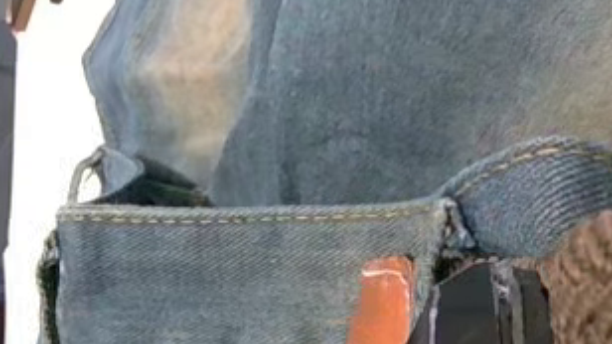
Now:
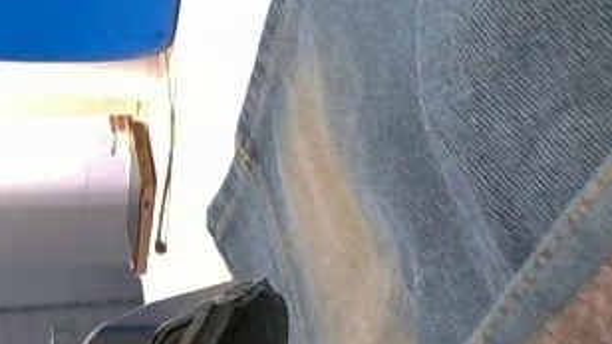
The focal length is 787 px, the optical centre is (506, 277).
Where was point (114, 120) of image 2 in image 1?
out of view
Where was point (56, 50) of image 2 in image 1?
out of view
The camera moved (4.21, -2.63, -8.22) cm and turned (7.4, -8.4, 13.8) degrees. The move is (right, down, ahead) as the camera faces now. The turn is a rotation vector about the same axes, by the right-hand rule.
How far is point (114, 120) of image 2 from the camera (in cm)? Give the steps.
Same point in image 1: out of view, so can't triangulate
Depth ≈ 80.2 cm
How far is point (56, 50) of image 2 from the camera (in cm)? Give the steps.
Same point in image 1: out of view, so can't triangulate
Depth ≈ 56.8 cm
